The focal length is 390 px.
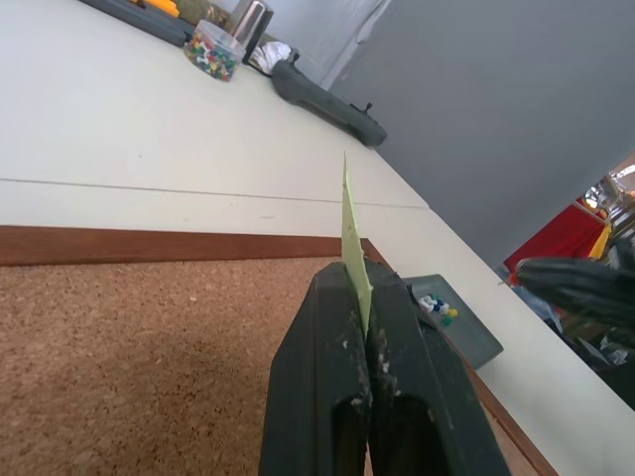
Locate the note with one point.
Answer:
(352,223)

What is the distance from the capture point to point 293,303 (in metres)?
0.21

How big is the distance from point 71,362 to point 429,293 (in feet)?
1.02

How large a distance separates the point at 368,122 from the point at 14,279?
2.135ft

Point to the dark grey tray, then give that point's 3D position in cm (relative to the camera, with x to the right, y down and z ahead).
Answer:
[475,342], at (14.1, 9.2, 35.6)

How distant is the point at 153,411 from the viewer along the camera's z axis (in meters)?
0.13

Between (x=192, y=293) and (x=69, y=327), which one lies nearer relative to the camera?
(x=69, y=327)

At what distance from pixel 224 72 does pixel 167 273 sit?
15.48 inches

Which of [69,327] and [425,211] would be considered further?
[425,211]

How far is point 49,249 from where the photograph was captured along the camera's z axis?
146 mm

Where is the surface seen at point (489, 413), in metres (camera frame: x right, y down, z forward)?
(0.117, 0.118, 0.270)

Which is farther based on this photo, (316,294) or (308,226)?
(308,226)

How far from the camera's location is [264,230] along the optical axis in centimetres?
28.2

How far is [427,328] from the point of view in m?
0.07

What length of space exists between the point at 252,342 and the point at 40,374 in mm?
80

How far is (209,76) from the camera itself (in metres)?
0.48

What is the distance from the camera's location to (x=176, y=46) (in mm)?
484

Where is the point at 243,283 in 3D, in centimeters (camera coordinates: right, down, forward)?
(-3.9, 2.1, 20.0)

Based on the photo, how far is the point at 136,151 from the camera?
0.26 m
